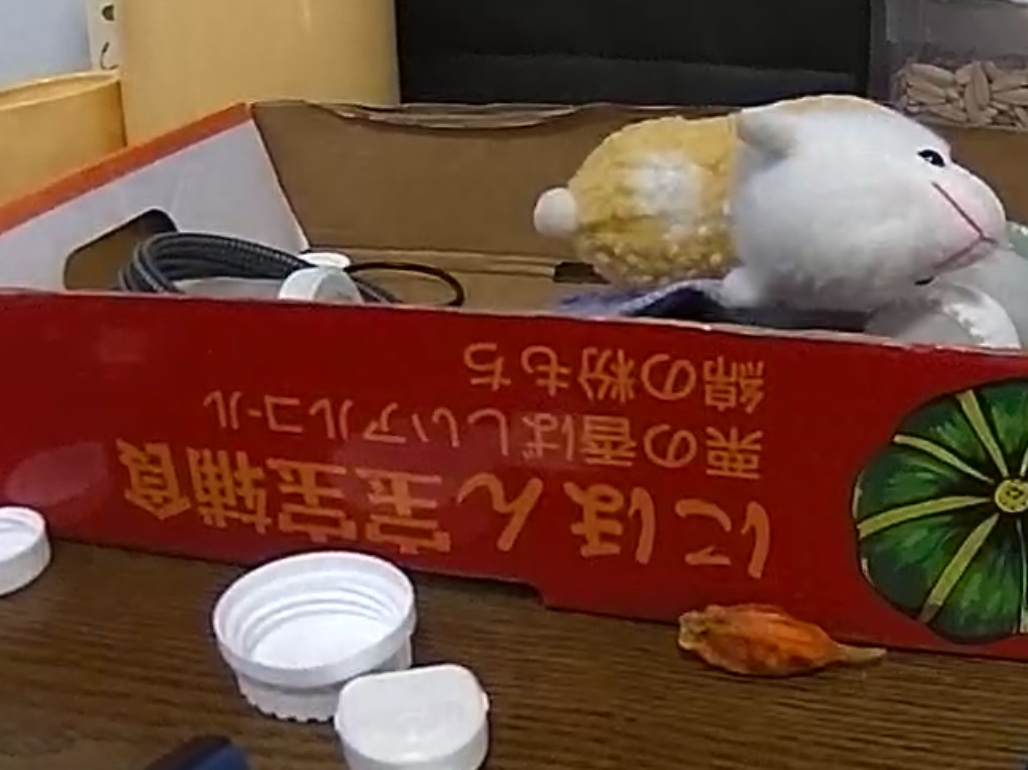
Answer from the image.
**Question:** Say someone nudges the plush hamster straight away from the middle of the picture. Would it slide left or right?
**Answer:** Right.

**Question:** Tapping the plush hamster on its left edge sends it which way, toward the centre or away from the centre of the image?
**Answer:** Away from the centre.

